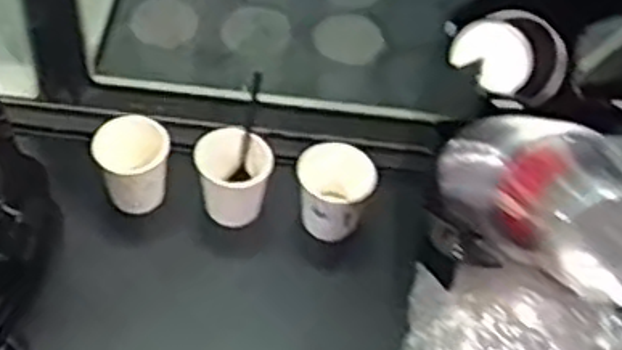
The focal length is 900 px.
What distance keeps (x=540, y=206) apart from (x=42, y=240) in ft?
1.708

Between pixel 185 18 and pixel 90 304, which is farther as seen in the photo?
pixel 185 18

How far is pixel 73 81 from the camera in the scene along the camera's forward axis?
0.943 m

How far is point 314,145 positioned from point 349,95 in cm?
9.0

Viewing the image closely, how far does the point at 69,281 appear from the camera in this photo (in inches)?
33.19

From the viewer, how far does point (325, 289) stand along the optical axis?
0.853 meters

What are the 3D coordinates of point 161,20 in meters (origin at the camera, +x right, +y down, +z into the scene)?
(-0.157, -0.163, 0.939)

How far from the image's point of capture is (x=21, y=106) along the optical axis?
0.929m

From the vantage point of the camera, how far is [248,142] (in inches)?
33.85

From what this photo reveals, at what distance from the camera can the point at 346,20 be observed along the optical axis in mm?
961

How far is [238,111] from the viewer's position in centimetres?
93.0

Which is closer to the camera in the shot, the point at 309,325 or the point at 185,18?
the point at 309,325

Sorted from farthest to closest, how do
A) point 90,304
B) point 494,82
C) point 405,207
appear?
point 405,207, point 90,304, point 494,82

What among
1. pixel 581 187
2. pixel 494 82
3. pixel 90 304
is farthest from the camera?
pixel 90 304

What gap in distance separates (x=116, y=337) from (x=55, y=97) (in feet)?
0.933

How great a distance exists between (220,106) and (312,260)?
0.193m

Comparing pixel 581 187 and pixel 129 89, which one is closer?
pixel 581 187

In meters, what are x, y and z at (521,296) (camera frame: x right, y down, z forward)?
(0.132, 0.076, 0.573)

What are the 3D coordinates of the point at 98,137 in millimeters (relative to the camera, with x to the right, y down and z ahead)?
(-199, -36, 834)

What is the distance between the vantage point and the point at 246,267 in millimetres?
862

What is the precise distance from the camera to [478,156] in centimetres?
64.4

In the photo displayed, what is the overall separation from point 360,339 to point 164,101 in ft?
1.063

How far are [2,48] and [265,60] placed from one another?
301mm
